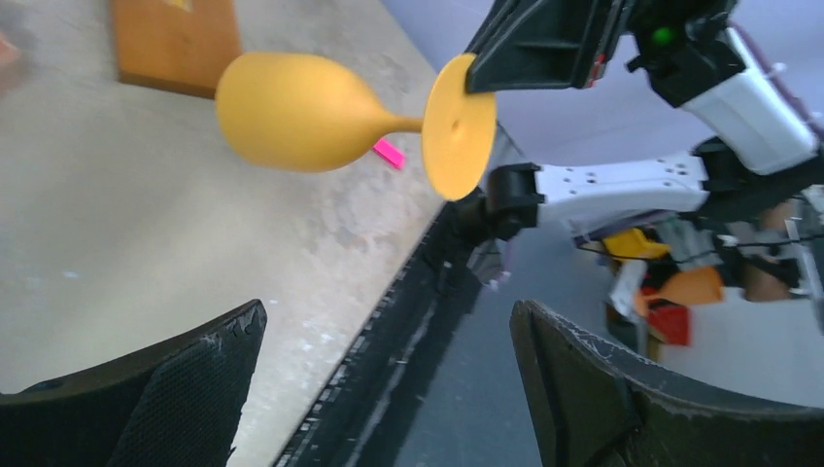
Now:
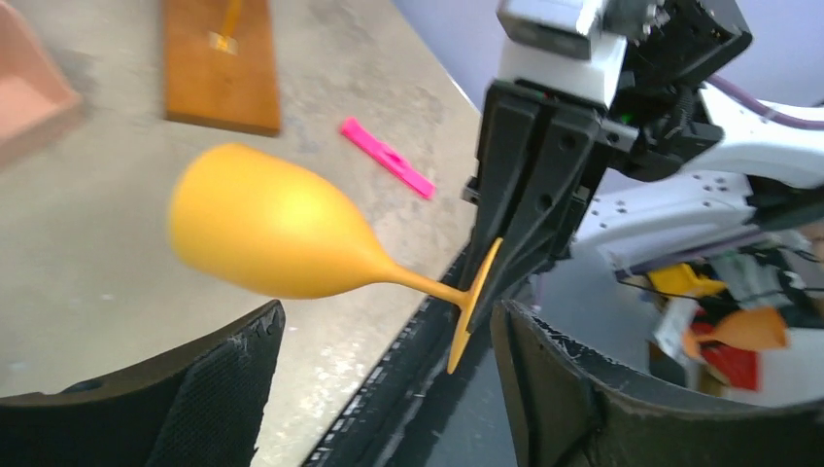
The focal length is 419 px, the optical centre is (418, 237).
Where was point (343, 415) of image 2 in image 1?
[329, 385]
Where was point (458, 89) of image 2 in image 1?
[422, 59]
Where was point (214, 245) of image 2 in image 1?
moved
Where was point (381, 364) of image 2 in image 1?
[363, 333]
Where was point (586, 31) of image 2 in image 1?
out of view
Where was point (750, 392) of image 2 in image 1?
[684, 348]
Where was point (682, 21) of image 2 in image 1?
moved
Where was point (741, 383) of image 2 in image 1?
[675, 339]
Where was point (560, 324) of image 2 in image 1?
[527, 289]
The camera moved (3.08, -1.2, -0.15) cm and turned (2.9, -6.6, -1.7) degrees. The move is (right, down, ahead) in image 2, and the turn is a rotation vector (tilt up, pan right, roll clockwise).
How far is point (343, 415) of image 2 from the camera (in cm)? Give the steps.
Match in image 1: (329, 385)
Lens distortion: small
With the camera's turn undone = (329, 385) rotated by (-2.9, 6.6, 1.7) degrees = (373, 404)
Parallax in x = 373 - 343 = 30 px
Pixels from centre = 373 - 418 = -45 px
Depth = (focal length · move right - pixels from centre · move ahead) / parallax = (419 · 3.08 - (-45) · (-0.15)) / 30 = (1290.52 - 6.75) / 30 = 1283.77 / 30 = 42.8 cm
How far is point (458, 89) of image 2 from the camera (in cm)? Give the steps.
Match in image 1: (422, 59)
Lens distortion: small
With the camera's turn undone = (422, 59) rotated by (-2.9, 6.6, 1.7) degrees = (475, 83)
Parallax in x = 475 - 458 = 17 px
Pixels from centre = 475 - 418 = 57 px
Depth = (focal length · move right - pixels from centre · move ahead) / parallax = (419 · 3.08 - 57 · (-0.15)) / 17 = (1290.52 - (-8.55)) / 17 = 1299.07 / 17 = 76.4 cm
